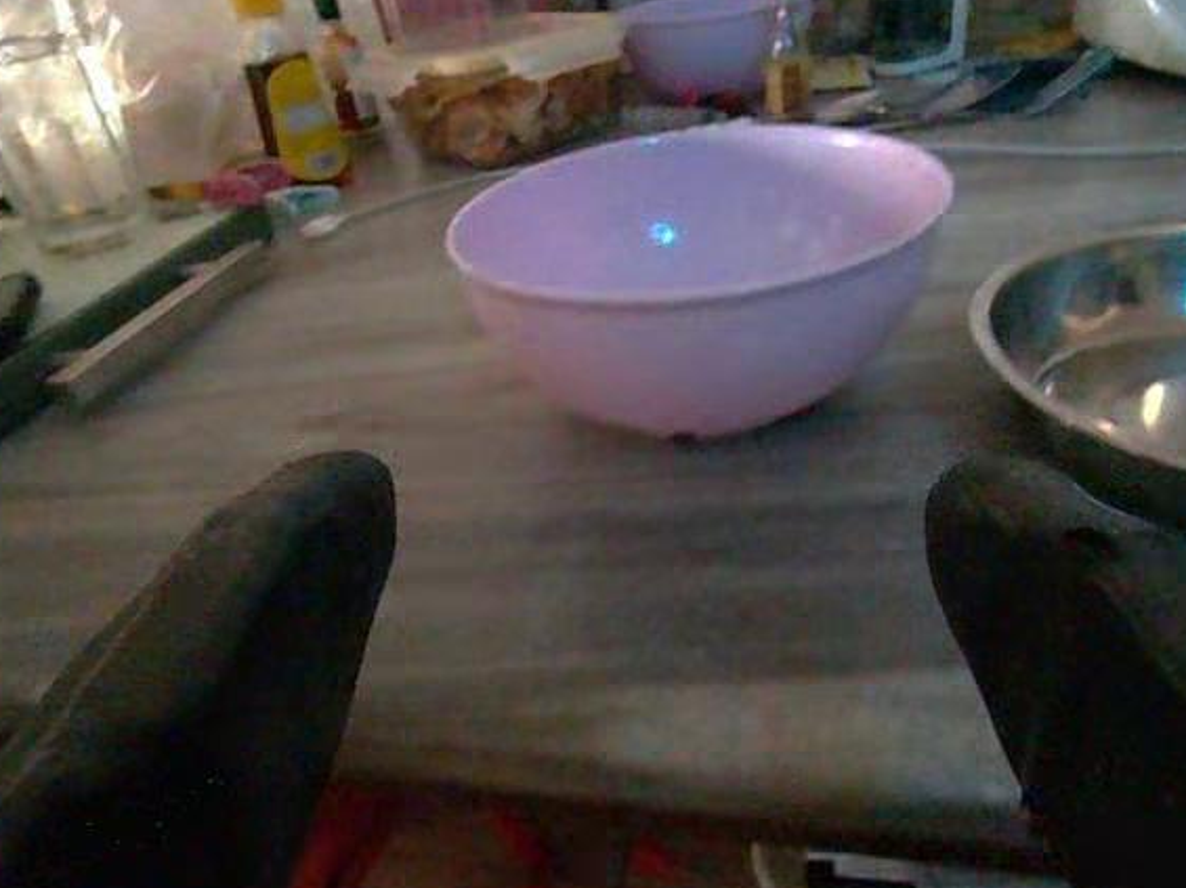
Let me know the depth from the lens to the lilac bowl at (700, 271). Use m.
Roughly 0.301 metres.
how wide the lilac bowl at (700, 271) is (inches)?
Around 4.6 inches, I'd say.
